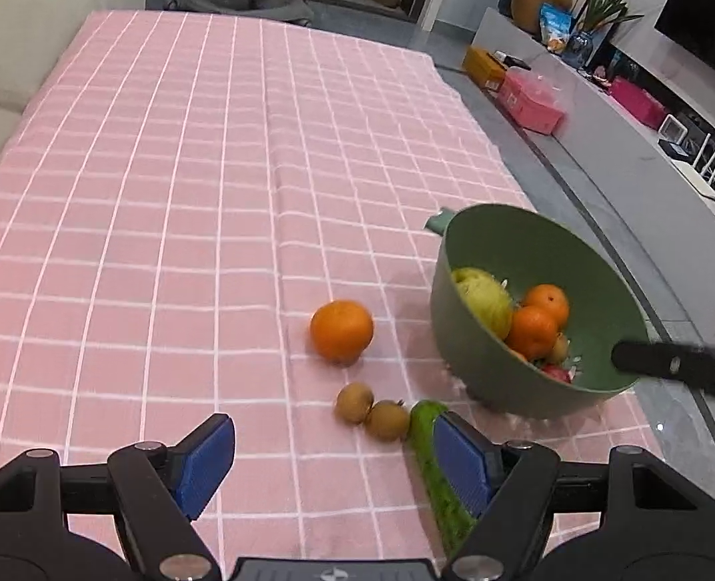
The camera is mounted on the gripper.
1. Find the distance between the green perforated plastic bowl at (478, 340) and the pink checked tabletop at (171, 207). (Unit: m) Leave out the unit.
0.285
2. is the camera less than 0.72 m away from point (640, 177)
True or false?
False
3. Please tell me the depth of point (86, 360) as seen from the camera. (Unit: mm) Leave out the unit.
294
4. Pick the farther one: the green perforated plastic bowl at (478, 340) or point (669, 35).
point (669, 35)
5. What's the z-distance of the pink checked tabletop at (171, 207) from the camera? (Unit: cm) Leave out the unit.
41.9
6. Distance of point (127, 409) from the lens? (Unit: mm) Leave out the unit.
283
